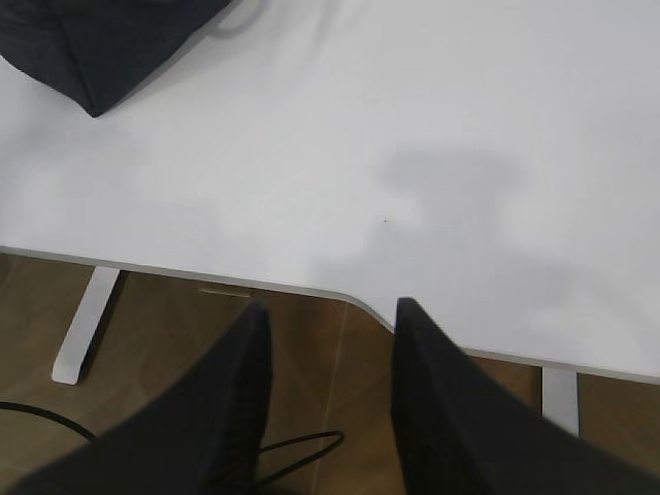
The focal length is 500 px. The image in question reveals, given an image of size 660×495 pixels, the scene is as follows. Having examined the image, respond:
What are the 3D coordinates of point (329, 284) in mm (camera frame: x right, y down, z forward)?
(-2, 39, 353)

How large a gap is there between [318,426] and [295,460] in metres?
0.079

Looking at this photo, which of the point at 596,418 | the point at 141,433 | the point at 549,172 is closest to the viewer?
the point at 141,433

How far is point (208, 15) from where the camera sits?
47.2 cm

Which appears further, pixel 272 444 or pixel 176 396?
pixel 272 444

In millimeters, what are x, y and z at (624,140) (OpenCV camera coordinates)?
(219, -66, 383)

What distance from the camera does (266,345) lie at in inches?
4.37

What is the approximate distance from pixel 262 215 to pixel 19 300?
3.679 ft

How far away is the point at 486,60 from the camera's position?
1.418 feet

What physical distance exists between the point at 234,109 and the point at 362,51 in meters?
0.125

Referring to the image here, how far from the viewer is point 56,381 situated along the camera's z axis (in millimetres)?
1122

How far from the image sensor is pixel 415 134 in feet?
1.328

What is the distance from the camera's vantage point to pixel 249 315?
0.367ft

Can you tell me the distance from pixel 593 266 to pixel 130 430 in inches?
13.27

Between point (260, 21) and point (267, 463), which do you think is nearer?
point (260, 21)

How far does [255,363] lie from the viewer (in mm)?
99

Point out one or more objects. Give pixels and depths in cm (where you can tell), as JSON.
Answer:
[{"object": "lunch bag", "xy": [102, 42], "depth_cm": 40.0}, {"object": "black cable", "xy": [297, 439]}, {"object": "white table leg", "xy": [88, 325], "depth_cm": 117.3}]

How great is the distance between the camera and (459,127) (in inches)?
15.89
